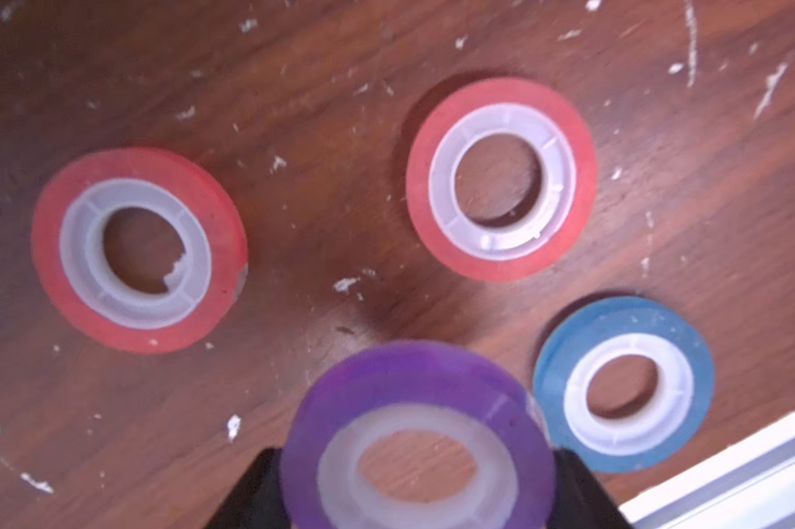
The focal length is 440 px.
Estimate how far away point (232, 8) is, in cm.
11.2
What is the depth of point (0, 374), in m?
0.130
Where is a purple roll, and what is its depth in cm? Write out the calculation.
Position in the image: (411, 385)
Opposite edges: (282, 455), (552, 455)
Apparent size = 552 - 282 = 270 px
True size ≈ 4.9 cm
Distance = focal length × true size / apparent size = 440 × 4.9 / 270 = 8.0 cm
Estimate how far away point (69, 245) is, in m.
0.116
